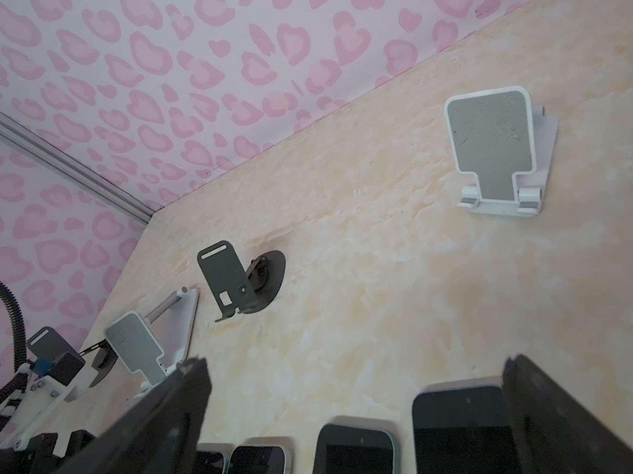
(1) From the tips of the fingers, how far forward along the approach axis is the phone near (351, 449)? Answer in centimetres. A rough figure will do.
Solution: 7
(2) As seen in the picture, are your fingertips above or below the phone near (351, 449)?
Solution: above
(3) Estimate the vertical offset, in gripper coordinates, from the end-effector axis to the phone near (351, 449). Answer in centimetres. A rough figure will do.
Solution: down by 18
